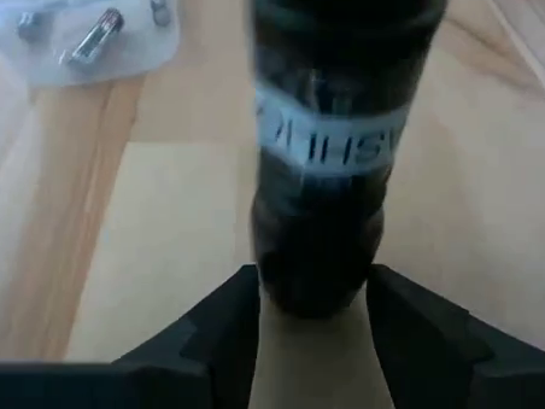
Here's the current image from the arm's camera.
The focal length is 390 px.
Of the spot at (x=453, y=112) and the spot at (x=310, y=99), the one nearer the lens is the spot at (x=310, y=99).
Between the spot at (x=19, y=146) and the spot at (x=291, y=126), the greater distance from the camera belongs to the spot at (x=19, y=146).
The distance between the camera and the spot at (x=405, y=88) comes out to 63 mm.
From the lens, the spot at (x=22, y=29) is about 199 mm away.
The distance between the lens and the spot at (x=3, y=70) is 184 mm.
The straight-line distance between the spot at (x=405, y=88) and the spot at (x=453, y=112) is 117 mm.
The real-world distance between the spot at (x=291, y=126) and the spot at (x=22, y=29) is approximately 200 mm.
